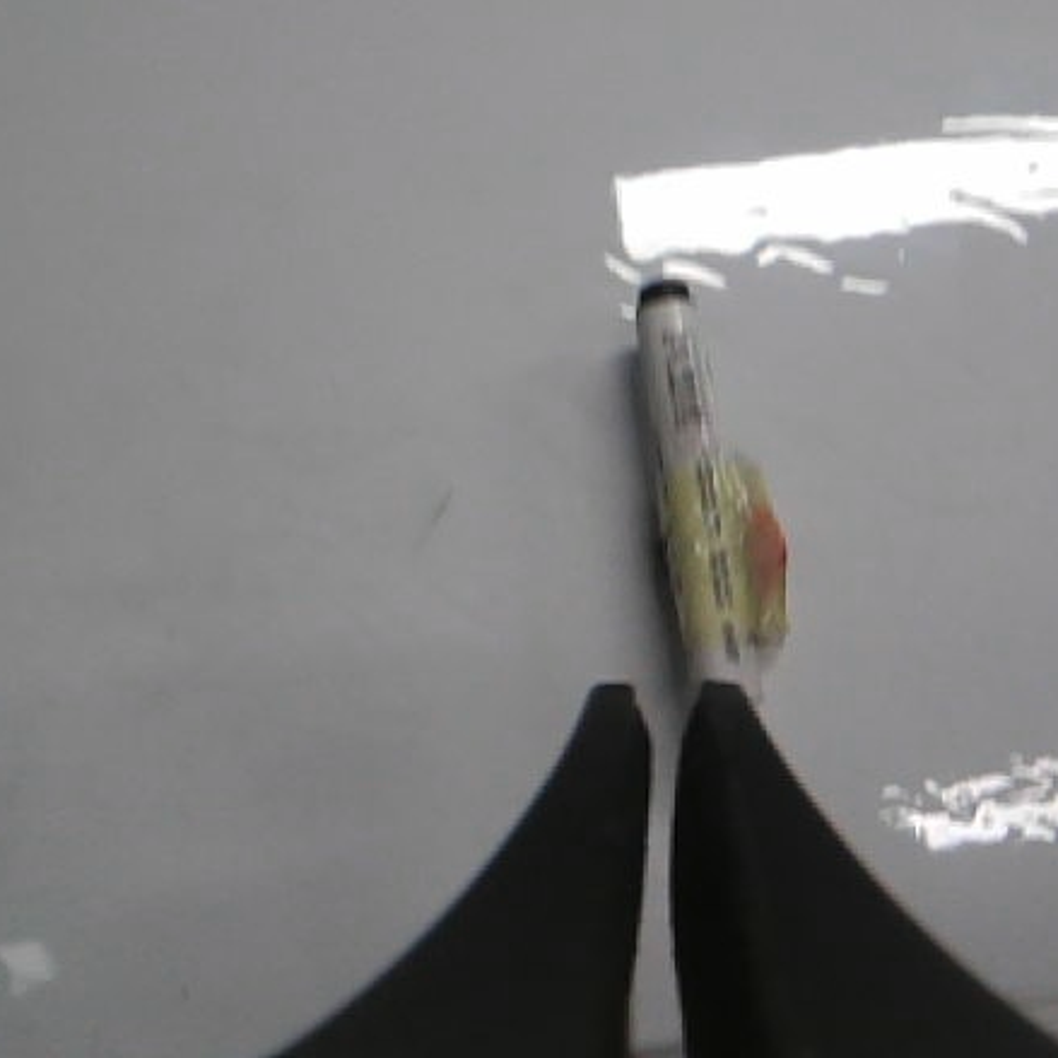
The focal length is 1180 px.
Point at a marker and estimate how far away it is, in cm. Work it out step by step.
Pixel: (724, 538)
Opposite edges: (674, 281), (754, 700)
Size in pixels = sqrt((754 - 674)^2 + (700 - 281)^2) = 427 px
Physical size ≈ 10.9 cm
Distance = focal length * physical size / size in pixels = 1180 * 10.9 / 427 = 30.1 cm
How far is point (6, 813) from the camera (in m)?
0.27
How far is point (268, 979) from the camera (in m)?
0.27
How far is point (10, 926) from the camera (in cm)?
26.8
